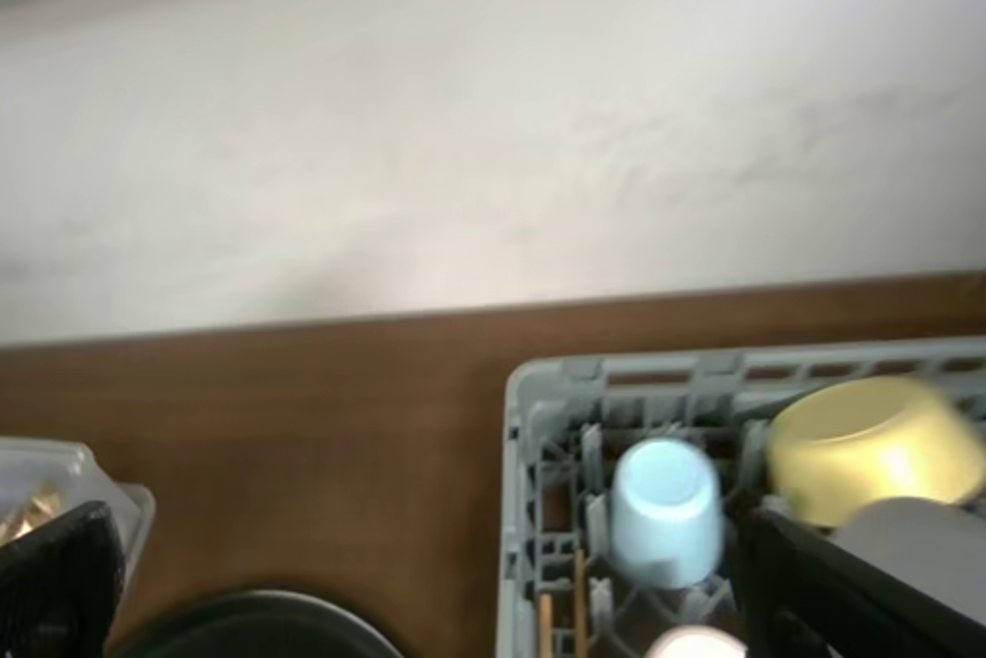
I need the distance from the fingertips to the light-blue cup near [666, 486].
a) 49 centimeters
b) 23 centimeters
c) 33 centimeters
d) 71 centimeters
c

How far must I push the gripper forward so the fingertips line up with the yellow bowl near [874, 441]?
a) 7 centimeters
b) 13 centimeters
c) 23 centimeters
c

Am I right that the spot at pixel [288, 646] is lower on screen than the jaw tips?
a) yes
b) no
a

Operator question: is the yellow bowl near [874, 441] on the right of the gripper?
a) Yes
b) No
a

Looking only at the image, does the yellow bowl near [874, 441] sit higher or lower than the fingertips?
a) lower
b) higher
b

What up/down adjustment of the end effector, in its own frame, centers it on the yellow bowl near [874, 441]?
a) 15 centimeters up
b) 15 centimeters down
b

